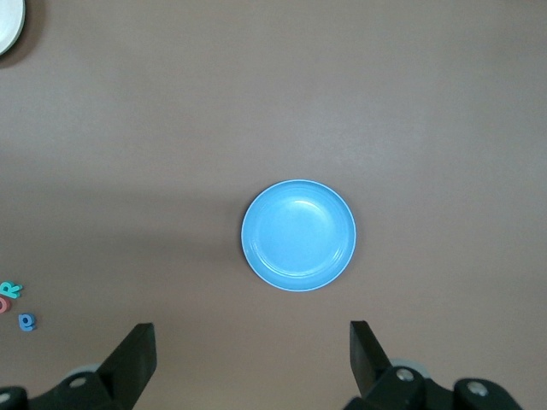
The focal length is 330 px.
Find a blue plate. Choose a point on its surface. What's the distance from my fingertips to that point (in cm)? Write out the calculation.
Where the fingertips would meet: pixel (253, 326), depth ≈ 16.4 cm
Blue plate: pixel (299, 235), depth ≈ 58.9 cm
Ahead = object depth − fingertip depth = 58.9 − 16.4 = 42.5 cm
Right of the fingertips ≈ 5.4 cm
Down from the fingertips ≈ -0.8 cm
Distance = √(ahead² + right² + down²) = √(42.5² + 5.4² + (-0.8)²) = 42.8 cm
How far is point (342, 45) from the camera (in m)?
0.553
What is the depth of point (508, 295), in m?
0.602
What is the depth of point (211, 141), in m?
0.575
